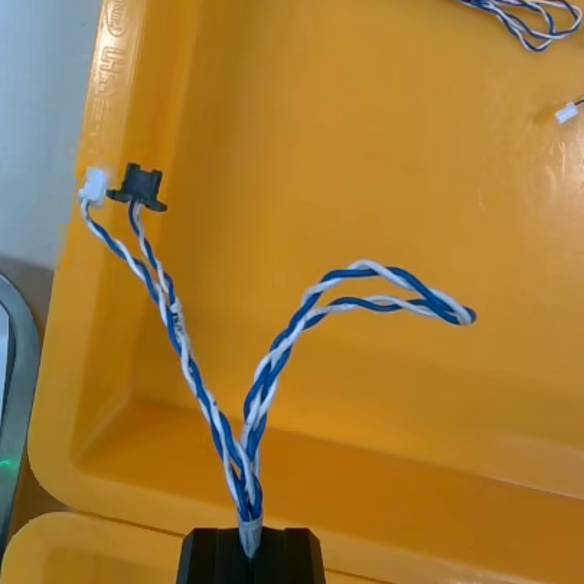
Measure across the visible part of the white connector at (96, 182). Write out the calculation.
Actual size ≈ 1.3 cm
Opposite edges: (88, 204), (101, 169)
Size in pixels = √((101 − 88)² + (204 − 169)²) = 37 px
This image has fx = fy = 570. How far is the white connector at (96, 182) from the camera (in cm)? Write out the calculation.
Depth = focal length × actual size ÷ size in pixels = 570 × 1.3 ÷ 37 = 20.0 cm
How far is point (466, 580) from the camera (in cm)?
21.0
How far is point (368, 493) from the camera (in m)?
0.240
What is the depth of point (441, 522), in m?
0.231
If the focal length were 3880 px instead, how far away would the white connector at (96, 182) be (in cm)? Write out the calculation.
Depth = focal length × actual size ÷ size in pixels = 3880 × 1.3 ÷ 37 = 136.3 cm
